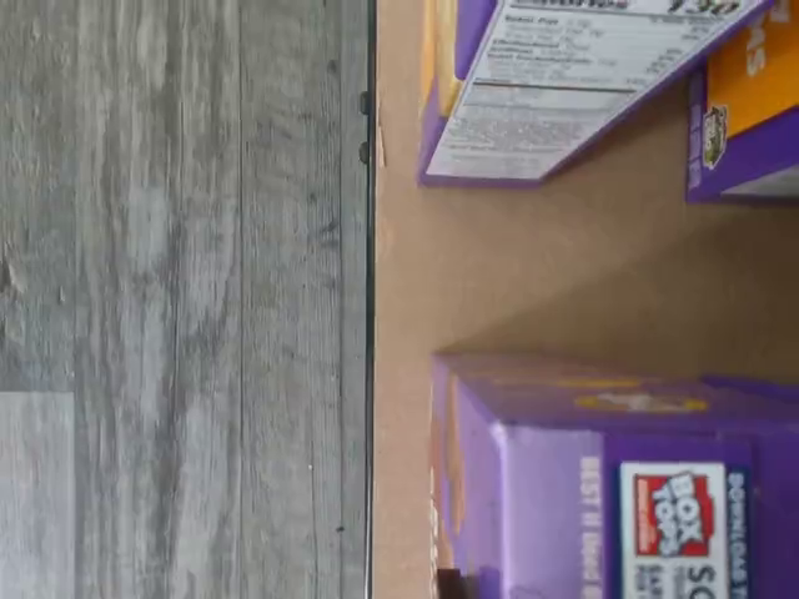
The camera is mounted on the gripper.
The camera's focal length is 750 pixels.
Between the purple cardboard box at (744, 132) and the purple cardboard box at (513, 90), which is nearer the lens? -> the purple cardboard box at (513, 90)
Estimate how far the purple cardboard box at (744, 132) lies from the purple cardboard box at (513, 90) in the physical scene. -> About 0.119 m.
